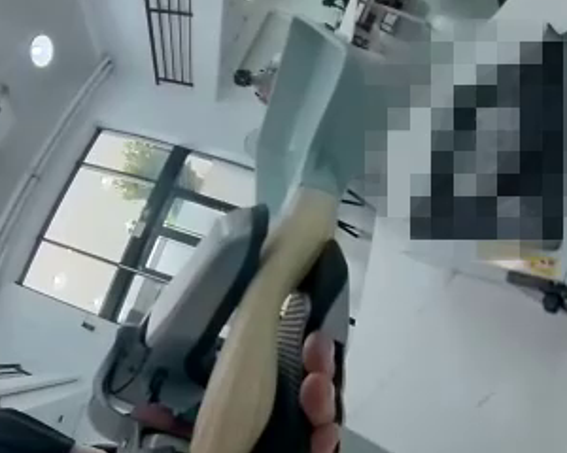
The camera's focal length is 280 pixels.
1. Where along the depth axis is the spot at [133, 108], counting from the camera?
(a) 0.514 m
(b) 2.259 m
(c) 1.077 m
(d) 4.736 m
d
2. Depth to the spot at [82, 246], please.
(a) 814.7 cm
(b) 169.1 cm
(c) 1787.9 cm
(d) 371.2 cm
d
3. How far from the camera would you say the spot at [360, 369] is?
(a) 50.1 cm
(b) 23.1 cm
a
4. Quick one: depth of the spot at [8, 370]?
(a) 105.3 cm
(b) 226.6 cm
b
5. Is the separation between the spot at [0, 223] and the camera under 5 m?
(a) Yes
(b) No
a
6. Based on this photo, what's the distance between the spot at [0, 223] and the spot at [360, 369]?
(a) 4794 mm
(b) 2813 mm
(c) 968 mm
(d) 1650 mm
a
